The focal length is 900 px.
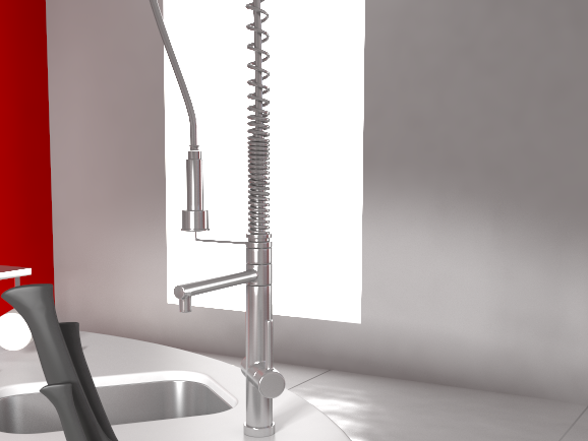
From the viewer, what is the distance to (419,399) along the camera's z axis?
4.72 meters

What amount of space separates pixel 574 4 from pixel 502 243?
4.13 ft

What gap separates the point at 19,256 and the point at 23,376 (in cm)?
458

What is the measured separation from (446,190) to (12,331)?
134 inches

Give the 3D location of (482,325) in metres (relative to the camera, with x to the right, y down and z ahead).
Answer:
(1.03, 0.57, 4.88)

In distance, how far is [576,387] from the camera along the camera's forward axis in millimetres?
4654

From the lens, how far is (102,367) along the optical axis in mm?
1805

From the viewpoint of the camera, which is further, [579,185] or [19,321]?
[579,185]

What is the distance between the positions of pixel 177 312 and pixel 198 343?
0.26 m

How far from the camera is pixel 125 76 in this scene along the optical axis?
19.5 feet

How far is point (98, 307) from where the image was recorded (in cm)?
622

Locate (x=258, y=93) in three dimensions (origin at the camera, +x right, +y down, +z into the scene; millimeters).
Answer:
(-52, -187, 1343)

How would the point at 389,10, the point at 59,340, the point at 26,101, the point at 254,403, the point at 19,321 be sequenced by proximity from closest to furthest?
the point at 59,340 → the point at 254,403 → the point at 19,321 → the point at 389,10 → the point at 26,101

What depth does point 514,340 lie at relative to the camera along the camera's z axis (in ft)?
15.7

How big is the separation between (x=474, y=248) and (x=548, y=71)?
3.26 feet

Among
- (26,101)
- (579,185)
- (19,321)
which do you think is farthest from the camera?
(26,101)

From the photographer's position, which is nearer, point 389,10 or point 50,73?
point 389,10

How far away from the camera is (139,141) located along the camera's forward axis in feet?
19.5

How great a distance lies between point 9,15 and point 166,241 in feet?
5.91

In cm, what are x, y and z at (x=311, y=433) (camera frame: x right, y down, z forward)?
(3, 33, 139)

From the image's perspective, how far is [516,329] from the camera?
4790 millimetres

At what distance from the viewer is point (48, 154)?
6.31m

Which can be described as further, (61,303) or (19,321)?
(61,303)
